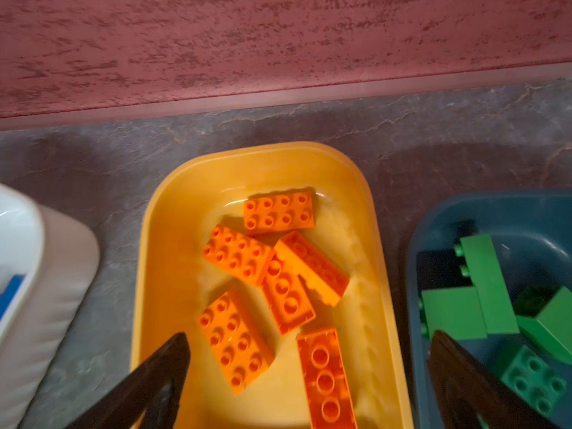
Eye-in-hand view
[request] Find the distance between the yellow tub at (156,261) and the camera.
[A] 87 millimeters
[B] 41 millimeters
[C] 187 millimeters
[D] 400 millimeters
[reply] C
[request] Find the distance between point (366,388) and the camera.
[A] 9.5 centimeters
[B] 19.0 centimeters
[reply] B
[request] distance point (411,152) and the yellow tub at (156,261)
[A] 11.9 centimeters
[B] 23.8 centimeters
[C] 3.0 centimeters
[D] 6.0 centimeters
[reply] B
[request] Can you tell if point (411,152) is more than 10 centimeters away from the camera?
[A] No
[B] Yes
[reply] B
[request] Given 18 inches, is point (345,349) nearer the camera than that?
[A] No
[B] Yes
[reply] B
